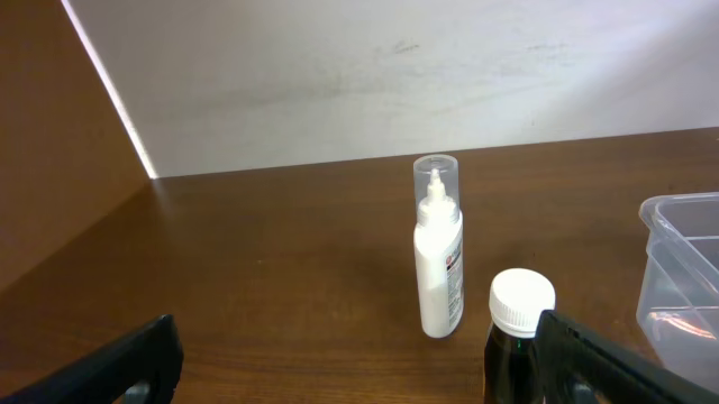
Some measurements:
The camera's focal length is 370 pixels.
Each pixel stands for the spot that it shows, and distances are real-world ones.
Operator: Can you estimate how far the spot at pixel 695,164 is from the spot at pixel 510,115?
Robot: ~0.241 m.
Operator: Can you estimate how far the spot at pixel 237,182 is from the spot at pixel 661,80?
Robot: ~0.687 m.
Operator: Can you estimate how far the spot at pixel 135,76 is from the spot at pixel 638,190?
Robot: ~0.793 m.
Operator: How far is the spot at pixel 135,76 from where the picture was taken?
Robot: ~0.646 m.
Operator: Give me the depth of the spot at pixel 638,190.
Robot: ~0.430 m.
Operator: How far off is the spot at pixel 661,80 from whoever took this picture?
Robot: ~0.521 m.
